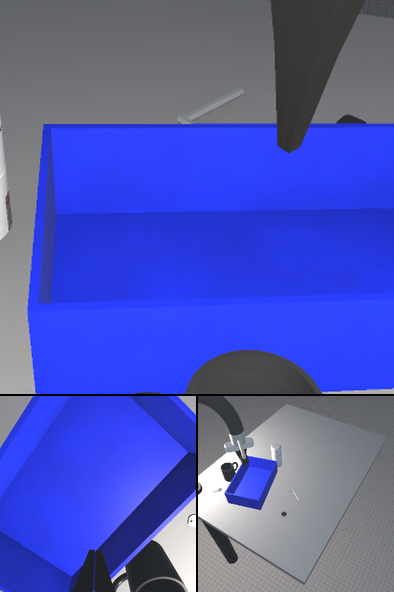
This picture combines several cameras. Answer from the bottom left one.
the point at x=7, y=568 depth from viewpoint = 22.4 centimeters
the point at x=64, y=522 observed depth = 26.0 centimeters
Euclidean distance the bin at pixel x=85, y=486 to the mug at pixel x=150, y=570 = 13.4 centimeters
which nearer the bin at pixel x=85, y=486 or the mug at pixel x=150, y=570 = The mug
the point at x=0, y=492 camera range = 23.0 centimeters
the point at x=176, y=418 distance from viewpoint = 16.8 centimeters
